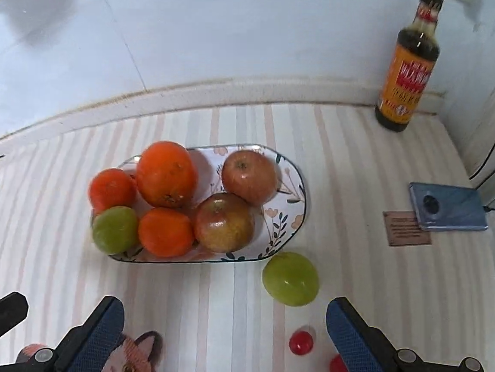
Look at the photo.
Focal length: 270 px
Suppose a straight sweep across the picture passes the phone at [442, 207] and then the orange at [165, 231]. Does it end on the right or left side?
Left
If the column index for the orange at [165, 231] were accidentally copied from the green fruit at [289, 276], would it be too large or too small, with columns numbered left to right?
Too large
Which is horizontally closer to the right edge of the image, the green fruit at [289, 276] or the phone at [442, 207]?
The phone
